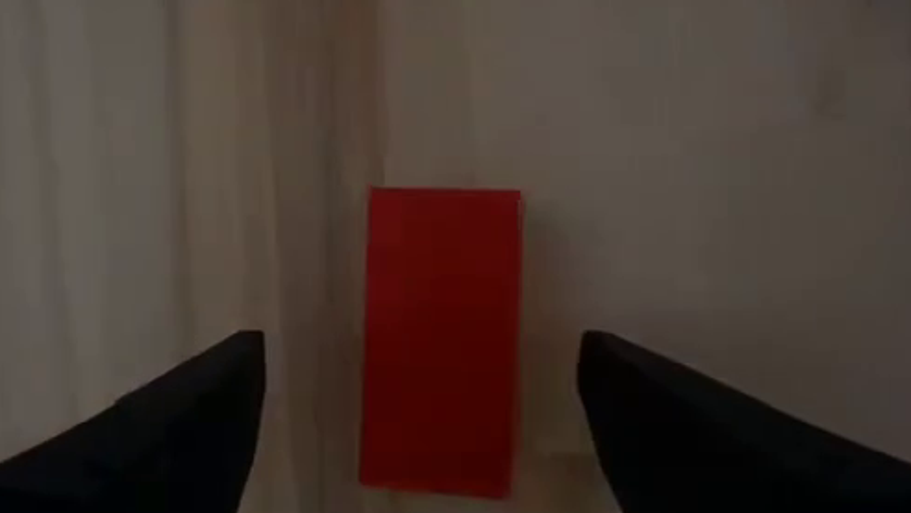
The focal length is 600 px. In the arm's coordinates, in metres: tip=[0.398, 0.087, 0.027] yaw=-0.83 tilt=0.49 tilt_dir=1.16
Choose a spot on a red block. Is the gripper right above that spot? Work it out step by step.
Red block: pixel (443, 232)
Where the gripper would land: (434, 360)
Error right in the picture ≈ 0.002 m
Error up in the picture ≈ 0.023 m
Picture right, in the arm's axes = (cos(yaw), sin(yaw)) = (cos(-0.83), sin(-0.83)) = (0.675, -0.738)
Picture up, in the arm's axes = (-sin(yaw), cos(yaw)) = (0.738, 0.675)
Move = error right × picture right + error up × picture up = 0.002 × (0.675, -0.738) + 0.023 × (0.738, 0.675) = (0.018, 0.014) m
Goal = tip + move = (0.398, 0.087) + (0.018, 0.014) = (0.416, 0.101) m
Distance to move = √(0.018² + 0.014²) = 0.023 m
Lined up (within 0.02 m)? 0.023 ≥ 0.02, so no
